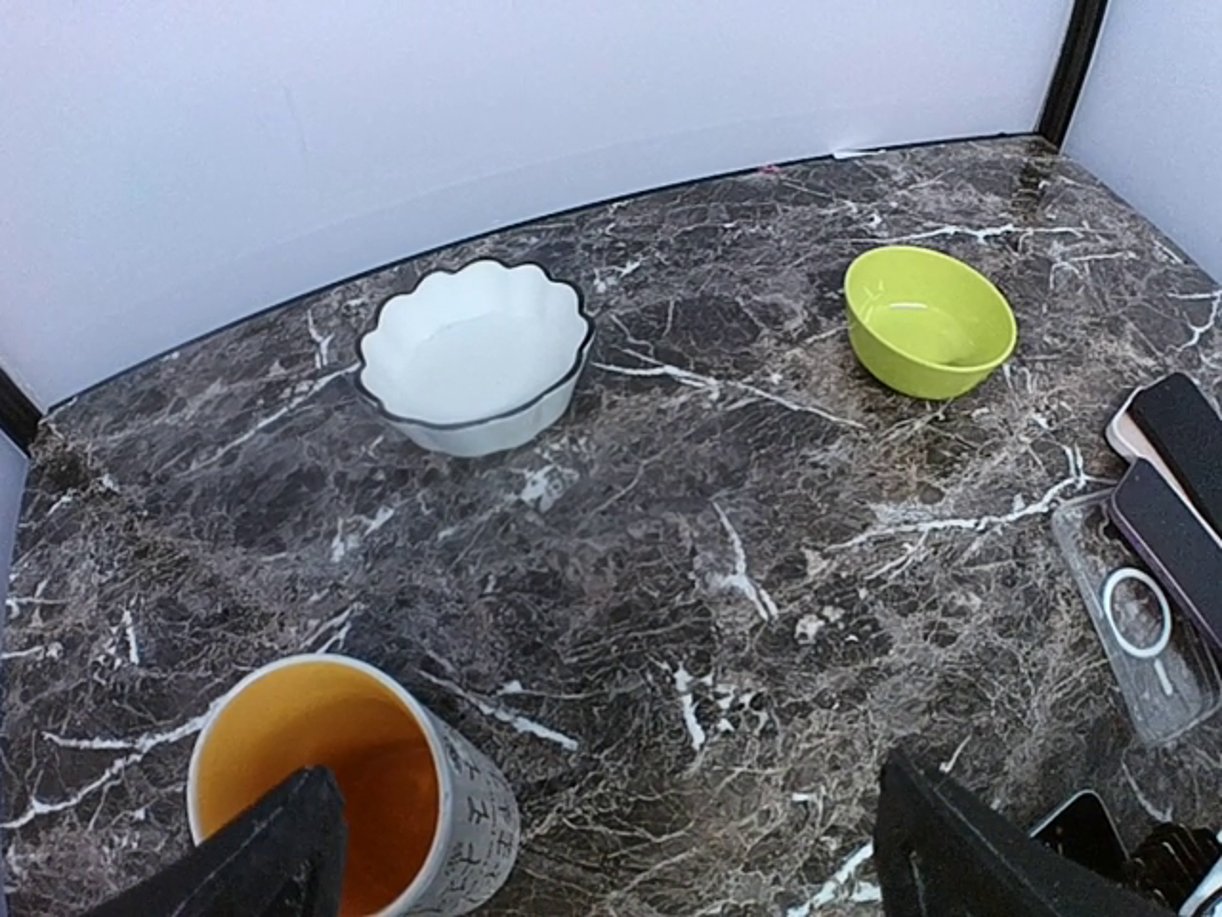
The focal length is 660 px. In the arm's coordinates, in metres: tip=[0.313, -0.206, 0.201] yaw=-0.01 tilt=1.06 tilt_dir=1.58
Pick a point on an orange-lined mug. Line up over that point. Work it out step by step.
Orange-lined mug: pixel (379, 753)
Going straight down, the gripper lands at: (627, 857)
Gap right in the picture ≈ -0.105 m
Gap up in the picture ≈ 0.039 m
Picture right, in the arm's axes = (cos(yaw), sin(yaw)) = (cos(-0.01), sin(-0.01)) = (1.000, -0.010)
Picture up, in the arm's axes = (-sin(yaw), cos(yaw)) = (0.010, 1.000)
Move = gap right × picture right + gap up × picture up = -0.105 × (1.000, -0.010) + 0.039 × (0.010, 1.000) = (-0.105, 0.040) m
Goal = tip + move = (0.313, -0.206) + (-0.105, 0.040) = (0.208, -0.166) m
Length of the move = √((-0.105)² + 0.040²) = 0.112 m
Lined up to begin with (within 0.02 m)? 0.112 ≥ 0.02, so no
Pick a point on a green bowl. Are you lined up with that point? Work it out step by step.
Green bowl: pixel (930, 325)
Going straight down, the gripper lands at: (627, 857)
Gap right in the picture ≈ 0.214 m
Gap up in the picture ≈ 0.294 m
Picture right, in the arm's axes = (cos(yaw), sin(yaw)) = (cos(-0.01), sin(-0.01)) = (1.000, -0.010)
Picture up, in the arm's axes = (-sin(yaw), cos(yaw)) = (0.010, 1.000)
Move = gap right × picture right + gap up × picture up = 0.214 × (1.000, -0.010) + 0.294 × (0.010, 1.000) = (0.217, 0.292) m
Goal = tip + move = (0.313, -0.206) + (0.217, 0.292) = (0.530, 0.086) m
Length of the move = √(0.217² + 0.292²) = 0.364 m
Lined up (within 0.02 m)? 0.364 ≥ 0.02, so no
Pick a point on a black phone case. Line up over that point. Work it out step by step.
Black phone case: pixel (1148, 511)
Going straight down, the gripper lands at: (627, 857)
Gap right in the picture ≈ 0.316 m
Gap up in the picture ≈ 0.136 m
Picture right, in the arm's axes = (cos(yaw), sin(yaw)) = (cos(-0.01), sin(-0.01)) = (1.000, -0.010)
Picture up, in the arm's axes = (-sin(yaw), cos(yaw)) = (0.010, 1.000)
Move = gap right × picture right + gap up × picture up = 0.316 × (1.000, -0.010) + 0.136 × (0.010, 1.000) = (0.317, 0.133) m
Goal = tip + move = (0.313, -0.206) + (0.317, 0.133) = (0.630, -0.073) m
Length of the move = √(0.317² + 0.133²) = 0.344 m
Lined up to begin with (within 0.02 m)? 0.344 ≥ 0.02, so no
